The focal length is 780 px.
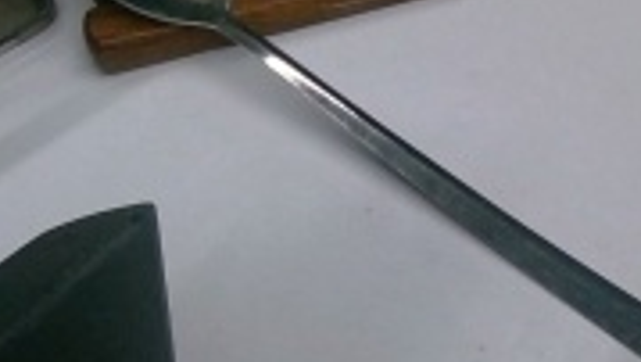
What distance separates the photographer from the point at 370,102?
0.192 meters

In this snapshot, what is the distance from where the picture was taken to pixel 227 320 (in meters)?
0.154

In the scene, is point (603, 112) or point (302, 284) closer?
point (302, 284)

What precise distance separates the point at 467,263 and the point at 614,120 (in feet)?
0.195

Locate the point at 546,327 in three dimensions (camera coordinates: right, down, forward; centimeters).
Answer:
(4.5, 2.9, 15.0)

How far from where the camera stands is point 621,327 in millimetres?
149

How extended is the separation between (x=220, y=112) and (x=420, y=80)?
4.9cm

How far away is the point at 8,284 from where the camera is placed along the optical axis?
0.072m

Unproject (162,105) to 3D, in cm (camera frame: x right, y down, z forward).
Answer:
(-3.5, -1.8, 19.1)

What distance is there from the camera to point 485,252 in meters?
0.162

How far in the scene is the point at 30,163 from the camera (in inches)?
7.13

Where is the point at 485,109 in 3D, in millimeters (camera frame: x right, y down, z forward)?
(41, -18, 189)

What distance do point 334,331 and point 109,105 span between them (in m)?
0.079

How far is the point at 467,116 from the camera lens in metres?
0.188

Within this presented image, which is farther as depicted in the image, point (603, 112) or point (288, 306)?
point (603, 112)

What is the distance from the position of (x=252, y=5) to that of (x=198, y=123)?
36 millimetres

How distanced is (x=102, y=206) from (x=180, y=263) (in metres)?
0.023

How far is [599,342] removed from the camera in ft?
0.485

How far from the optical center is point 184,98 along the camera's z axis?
0.193 m
